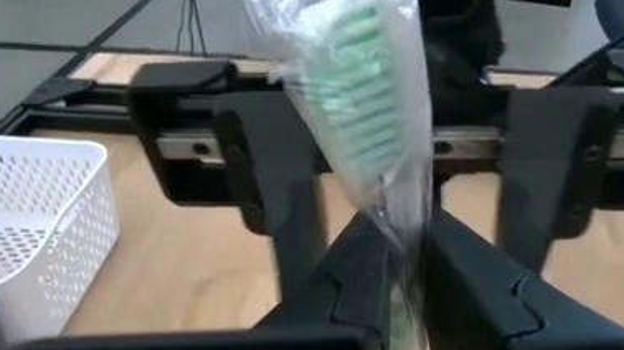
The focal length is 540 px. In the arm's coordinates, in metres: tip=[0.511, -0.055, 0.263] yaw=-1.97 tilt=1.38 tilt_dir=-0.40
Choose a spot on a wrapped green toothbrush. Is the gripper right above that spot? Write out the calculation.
Wrapped green toothbrush: at (365, 75)
Where the gripper would land: (402, 222)
Error right in the picture ≈ -0.008 m
Error up in the picture ≈ -0.002 m
Picture right, in the arm's axes = (cos(yaw), sin(yaw)) = (cos(-1.97), sin(-1.97)) = (-0.389, -0.921)
Picture up, in the arm's axes = (-sin(yaw), cos(yaw)) = (0.921, -0.389)
Move = error right · picture right + error up · picture up = -0.008 · (-0.389, -0.921) + (-0.002) · (0.921, -0.389) = (0.001, 0.008) m
New position = tip + move = (0.511, -0.055) + (0.001, 0.008) = (0.512, -0.047) m
Distance to move = √(0.001² + 0.008²) = 0.008 m
Lined up (within 0.02 m)? 0.008 < 0.02, so yes
